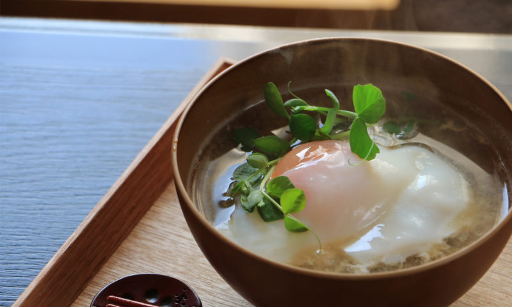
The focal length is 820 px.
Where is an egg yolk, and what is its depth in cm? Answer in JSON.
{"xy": [335, 188], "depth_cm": 28.2}
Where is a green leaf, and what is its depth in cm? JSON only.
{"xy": [361, 141], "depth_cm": 28.5}
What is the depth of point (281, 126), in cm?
32.3
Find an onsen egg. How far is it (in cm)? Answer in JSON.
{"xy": [361, 204], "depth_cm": 28.1}
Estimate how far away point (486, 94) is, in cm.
29.4
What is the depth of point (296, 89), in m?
0.330
